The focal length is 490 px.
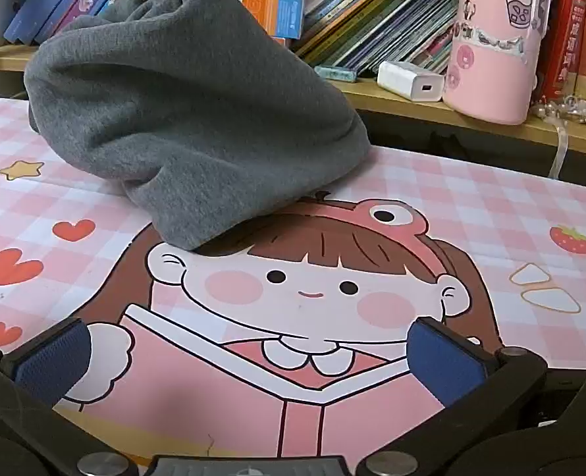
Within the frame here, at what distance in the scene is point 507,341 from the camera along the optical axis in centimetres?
21.8

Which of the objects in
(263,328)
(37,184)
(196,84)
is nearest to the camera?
(263,328)

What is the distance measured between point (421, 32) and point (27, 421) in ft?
1.566

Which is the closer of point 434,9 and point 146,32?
point 146,32

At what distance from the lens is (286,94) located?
292 millimetres

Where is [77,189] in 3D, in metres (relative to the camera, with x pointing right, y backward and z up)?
(-0.138, -0.295, 0.030)

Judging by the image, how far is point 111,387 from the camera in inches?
6.67

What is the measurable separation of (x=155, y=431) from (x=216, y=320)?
0.211 feet

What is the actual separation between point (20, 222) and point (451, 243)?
0.257 meters

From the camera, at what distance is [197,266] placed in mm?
243

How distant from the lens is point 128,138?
0.250 meters

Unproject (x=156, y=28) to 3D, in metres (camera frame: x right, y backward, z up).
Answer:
(-0.064, -0.214, 0.100)

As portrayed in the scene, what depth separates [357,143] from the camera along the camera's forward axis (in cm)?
36.9

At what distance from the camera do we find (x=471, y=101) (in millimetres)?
398

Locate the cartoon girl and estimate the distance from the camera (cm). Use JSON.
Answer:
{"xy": [303, 287], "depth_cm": 23.8}

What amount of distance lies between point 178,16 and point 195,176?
3.20 inches

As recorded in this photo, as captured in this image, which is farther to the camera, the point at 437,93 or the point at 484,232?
the point at 437,93

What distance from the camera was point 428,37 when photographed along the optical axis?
447mm
